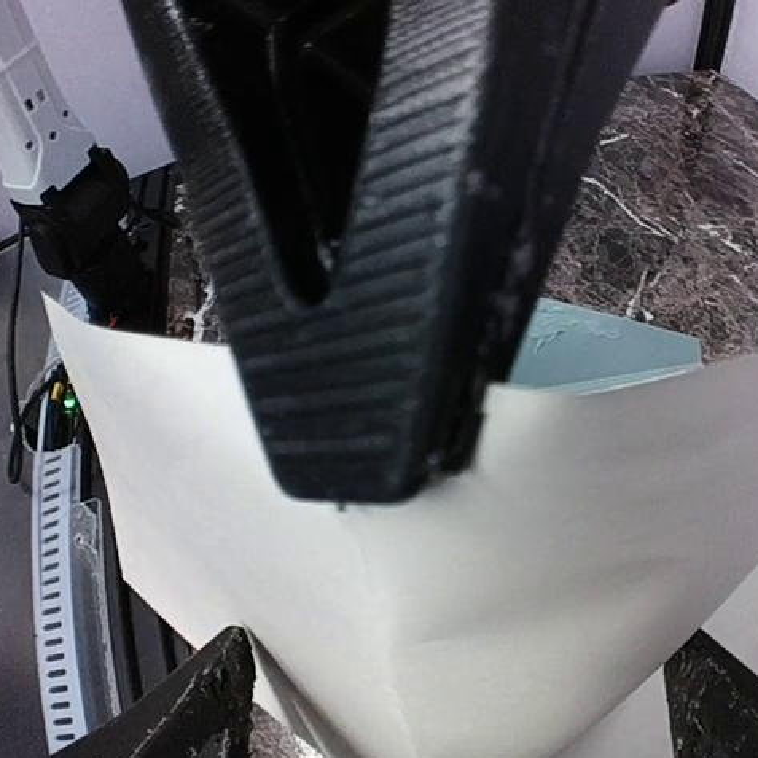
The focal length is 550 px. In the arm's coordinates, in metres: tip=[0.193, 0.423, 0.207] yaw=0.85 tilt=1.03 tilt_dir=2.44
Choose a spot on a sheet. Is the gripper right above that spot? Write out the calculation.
Sheet: pixel (470, 621)
Spot straight below the gripper: (459, 660)
Error right in the picture ~ 0.003 m
Error up in the picture ~ 0.000 m
Picture right, in the arm's axes = (cos(yaw), sin(yaw)) = (cos(0.85), sin(0.85)) = (0.660, 0.751)
Picture up, in the arm's axes = (-sin(yaw), cos(yaw)) = (-0.751, 0.660)
Move = error right * picture right + error up * picture up = 0.003 * (0.660, 0.751) + 0.000 * (-0.751, 0.660) = (0.002, 0.002) m
Target = tip + move = (0.193, 0.423) + (0.002, 0.002) = (0.195, 0.425) m
Distance to move = sqrt(0.002**2 + 0.002**2) = 0.003 m
Lined up (within 0.02 m)? 0.003 < 0.02, so yes
